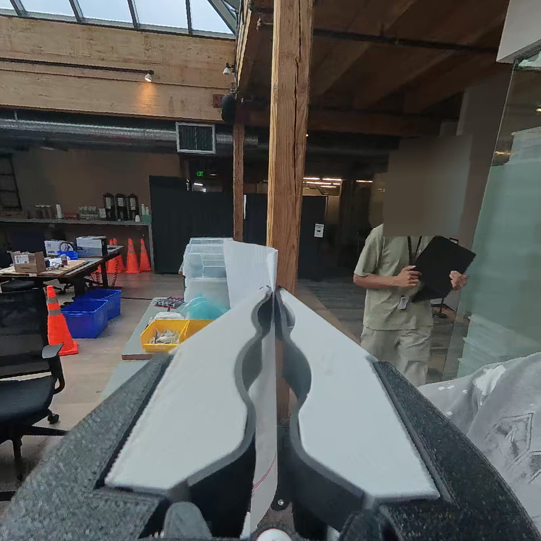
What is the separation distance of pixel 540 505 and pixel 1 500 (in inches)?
95.41

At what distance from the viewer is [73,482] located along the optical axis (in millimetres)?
58

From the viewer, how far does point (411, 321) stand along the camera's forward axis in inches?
76.96

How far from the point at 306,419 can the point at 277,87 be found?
212.3cm

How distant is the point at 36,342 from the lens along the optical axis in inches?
86.27

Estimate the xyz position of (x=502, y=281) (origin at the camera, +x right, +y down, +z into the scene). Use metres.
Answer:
(1.473, 0.114, 2.214)

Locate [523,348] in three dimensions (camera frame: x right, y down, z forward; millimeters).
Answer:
(1526, 509, 2028)

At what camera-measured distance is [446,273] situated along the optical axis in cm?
177.4

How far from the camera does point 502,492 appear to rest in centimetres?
5.7

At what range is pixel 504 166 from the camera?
2.239 meters

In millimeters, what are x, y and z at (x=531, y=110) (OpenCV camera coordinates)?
(1454, -835, 2112)

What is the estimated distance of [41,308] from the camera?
2.236 m

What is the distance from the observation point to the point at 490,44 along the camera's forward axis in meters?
4.145

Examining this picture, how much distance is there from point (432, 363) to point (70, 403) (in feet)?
11.443

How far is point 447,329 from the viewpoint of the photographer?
4802 millimetres

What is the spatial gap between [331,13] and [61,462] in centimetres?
477.5
